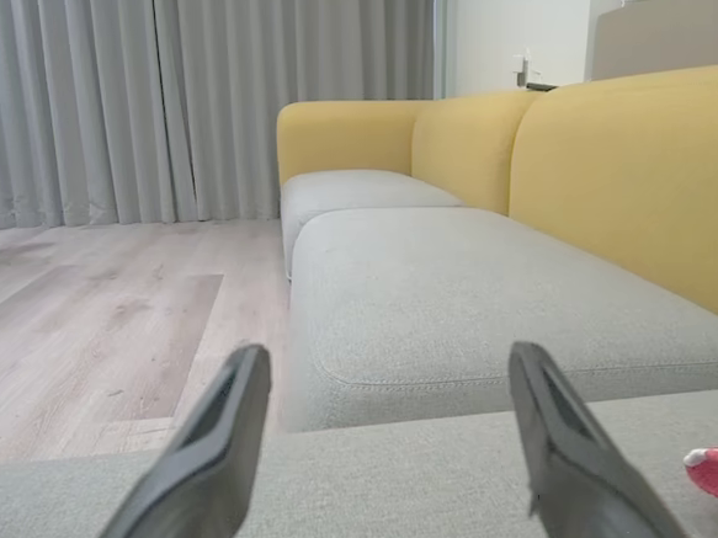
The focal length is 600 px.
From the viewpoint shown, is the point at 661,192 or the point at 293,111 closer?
the point at 661,192

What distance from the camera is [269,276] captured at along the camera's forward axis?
2.35m

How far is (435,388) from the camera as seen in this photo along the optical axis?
0.61 meters

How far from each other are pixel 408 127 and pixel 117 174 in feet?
5.88

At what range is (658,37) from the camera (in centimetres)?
151.9

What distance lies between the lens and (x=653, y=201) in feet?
3.35

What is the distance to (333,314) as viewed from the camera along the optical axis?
0.78m

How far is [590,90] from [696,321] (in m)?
0.78

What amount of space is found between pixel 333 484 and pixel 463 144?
1.82m

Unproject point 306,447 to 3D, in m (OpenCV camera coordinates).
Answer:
(-0.036, 0.122, 0.405)

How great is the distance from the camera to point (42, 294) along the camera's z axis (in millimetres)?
2169

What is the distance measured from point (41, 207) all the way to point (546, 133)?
3.10 metres

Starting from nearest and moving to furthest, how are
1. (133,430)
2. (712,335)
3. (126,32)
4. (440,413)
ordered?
(440,413) → (712,335) → (133,430) → (126,32)

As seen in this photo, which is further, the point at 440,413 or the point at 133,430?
the point at 133,430

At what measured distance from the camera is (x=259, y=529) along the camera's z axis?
314 mm

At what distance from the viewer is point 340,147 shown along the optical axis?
2.90 metres

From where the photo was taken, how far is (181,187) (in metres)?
3.65

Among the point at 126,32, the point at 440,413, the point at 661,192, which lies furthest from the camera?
the point at 126,32

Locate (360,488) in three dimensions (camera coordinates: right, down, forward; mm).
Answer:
(1, 131, 351)

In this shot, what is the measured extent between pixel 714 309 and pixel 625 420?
53.9 centimetres

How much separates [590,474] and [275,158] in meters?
3.72

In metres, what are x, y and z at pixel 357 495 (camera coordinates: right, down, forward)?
(-0.001, 0.132, 0.342)

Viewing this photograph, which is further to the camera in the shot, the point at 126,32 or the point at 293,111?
the point at 126,32
